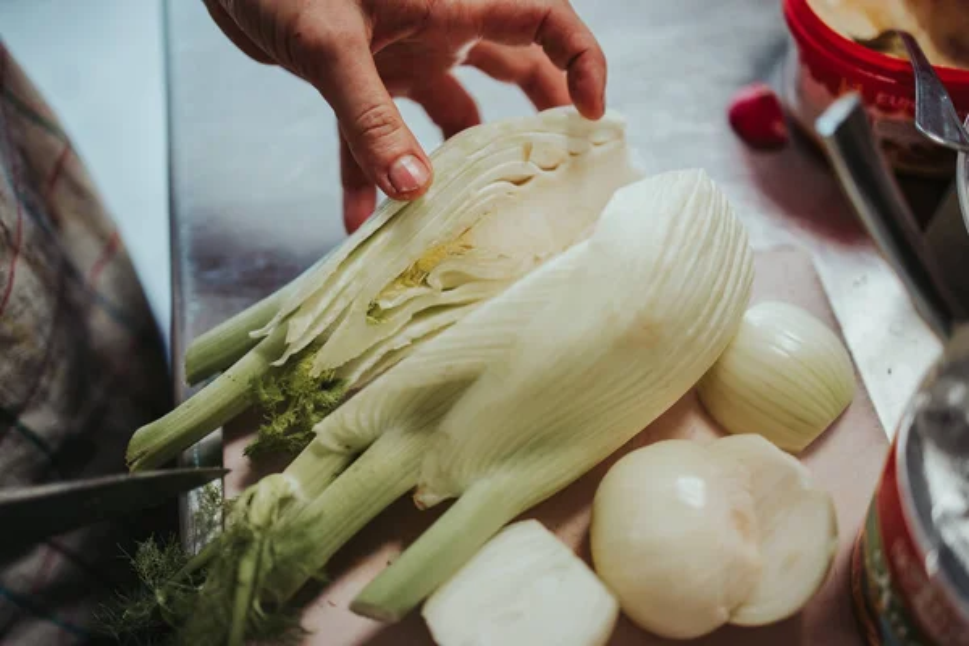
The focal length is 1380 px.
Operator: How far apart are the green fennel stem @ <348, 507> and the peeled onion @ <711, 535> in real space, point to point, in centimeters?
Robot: 12.7 cm or so.
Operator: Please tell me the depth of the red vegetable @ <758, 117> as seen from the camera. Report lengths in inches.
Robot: Roughly 26.2 in.
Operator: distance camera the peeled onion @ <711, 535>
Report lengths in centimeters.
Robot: Estimated at 45.6 cm.
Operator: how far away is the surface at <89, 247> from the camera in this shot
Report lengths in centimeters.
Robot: Maybe 59.9 cm.
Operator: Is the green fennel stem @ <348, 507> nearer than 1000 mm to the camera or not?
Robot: Yep.
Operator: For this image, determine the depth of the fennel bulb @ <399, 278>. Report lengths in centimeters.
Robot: 52.7 cm, roughly.
